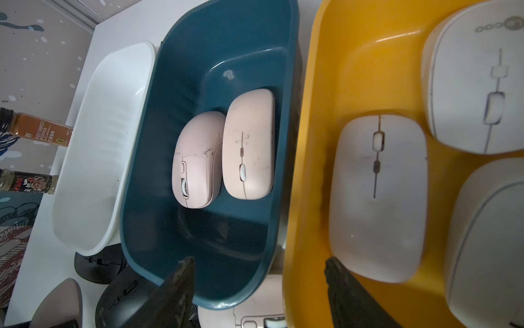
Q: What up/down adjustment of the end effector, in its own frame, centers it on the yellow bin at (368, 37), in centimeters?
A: You'd move 10.7 cm up.
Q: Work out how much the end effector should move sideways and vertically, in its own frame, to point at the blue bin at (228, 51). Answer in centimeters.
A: Go 4.2 cm to the left and 10.0 cm up.
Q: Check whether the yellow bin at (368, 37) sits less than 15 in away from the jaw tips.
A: yep
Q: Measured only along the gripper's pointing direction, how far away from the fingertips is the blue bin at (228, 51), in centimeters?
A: 19.9 cm or so.
